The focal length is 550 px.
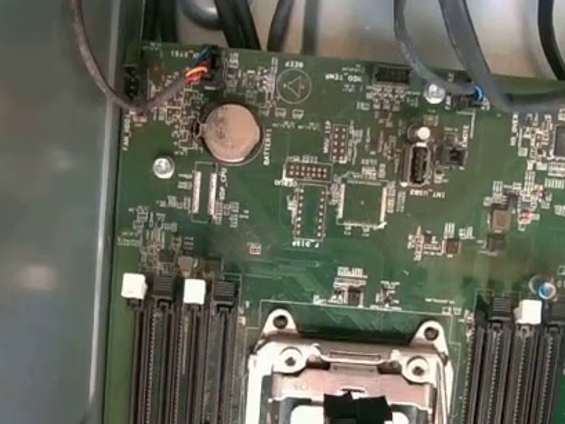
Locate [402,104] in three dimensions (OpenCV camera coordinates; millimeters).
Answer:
(44, -39, 197)

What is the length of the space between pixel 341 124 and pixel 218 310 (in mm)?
80

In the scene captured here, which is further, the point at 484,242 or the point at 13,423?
the point at 484,242

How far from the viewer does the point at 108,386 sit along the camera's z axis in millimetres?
209

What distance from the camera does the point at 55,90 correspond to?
15.7 centimetres

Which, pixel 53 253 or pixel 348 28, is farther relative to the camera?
pixel 348 28

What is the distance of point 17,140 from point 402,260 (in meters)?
0.131

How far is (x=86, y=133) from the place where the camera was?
0.592ft

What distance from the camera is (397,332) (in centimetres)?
20.3

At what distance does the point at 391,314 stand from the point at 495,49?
0.361ft

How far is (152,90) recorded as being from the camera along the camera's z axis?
0.202m

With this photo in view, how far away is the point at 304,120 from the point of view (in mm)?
199

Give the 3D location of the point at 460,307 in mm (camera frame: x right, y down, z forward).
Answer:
(67, 36, 201)

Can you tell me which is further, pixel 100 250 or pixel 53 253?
pixel 100 250

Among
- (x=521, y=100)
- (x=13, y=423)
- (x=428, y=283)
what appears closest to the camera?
(x=13, y=423)

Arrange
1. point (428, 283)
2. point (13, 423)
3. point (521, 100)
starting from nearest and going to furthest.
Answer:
point (13, 423), point (521, 100), point (428, 283)

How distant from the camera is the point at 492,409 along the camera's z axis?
0.660 feet

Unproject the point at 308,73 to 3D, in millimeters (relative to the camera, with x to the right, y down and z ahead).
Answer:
(10, -50, 198)

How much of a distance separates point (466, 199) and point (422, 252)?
26mm

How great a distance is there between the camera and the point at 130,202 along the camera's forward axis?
0.672 feet

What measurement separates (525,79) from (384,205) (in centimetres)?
6.9

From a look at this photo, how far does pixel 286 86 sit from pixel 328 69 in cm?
1.6

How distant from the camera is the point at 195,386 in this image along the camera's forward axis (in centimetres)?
20.7
